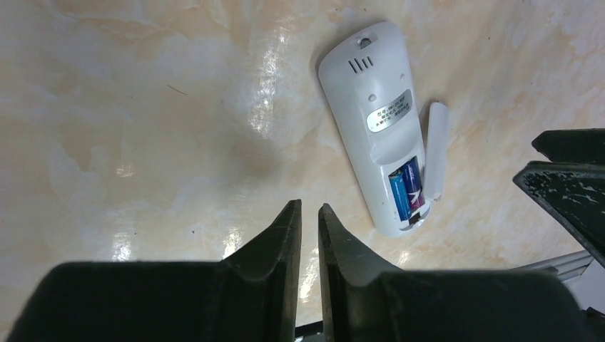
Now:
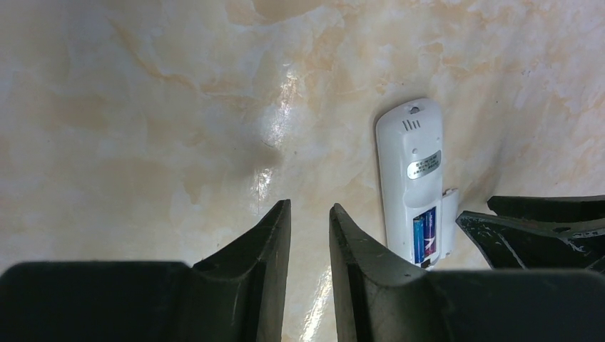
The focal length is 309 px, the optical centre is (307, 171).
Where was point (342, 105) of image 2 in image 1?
[281, 38]
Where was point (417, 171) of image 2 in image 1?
[380, 121]
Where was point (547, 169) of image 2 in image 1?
[544, 122]
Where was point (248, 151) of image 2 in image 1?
[152, 100]
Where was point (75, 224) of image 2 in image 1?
out of view
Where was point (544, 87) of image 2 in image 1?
[548, 21]
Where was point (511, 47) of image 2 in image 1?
out of view
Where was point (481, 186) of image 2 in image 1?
[468, 142]
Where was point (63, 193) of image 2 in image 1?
out of view
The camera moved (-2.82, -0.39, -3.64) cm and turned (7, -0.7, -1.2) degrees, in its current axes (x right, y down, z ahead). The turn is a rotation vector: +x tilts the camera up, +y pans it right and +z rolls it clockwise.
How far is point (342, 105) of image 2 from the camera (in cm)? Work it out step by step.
In image 1: (281, 38)
Lens distortion: small
Corrected for the turn = (281, 38) rotated by (-7, 0.7, 1.2) degrees = (288, 80)
Parallax in x = 288 - 342 = -54 px
Pixels from centre = 288 - 307 = -19 px
Depth = (focal length * move right - pixels from centre * move ahead) / parallax = (309 * (-2.82) - (-19) * (-3.64)) / (-54) = (-871.38 - 69.16) / (-54) = -940.54 / (-54) = 17.4 cm
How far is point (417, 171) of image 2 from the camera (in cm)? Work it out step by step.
In image 1: (380, 121)
Lens distortion: small
Corrected for the turn = (380, 121) rotated by (-7, 0.7, 1.2) degrees = (384, 161)
Parallax in x = 384 - 417 = -33 px
Pixels from centre = 384 - 307 = 77 px
Depth = (focal length * move right - pixels from centre * move ahead) / parallax = (309 * (-2.82) - 77 * (-3.64)) / (-33) = (-871.38 - (-280.28)) / (-33) = -591.1 / (-33) = 17.9 cm
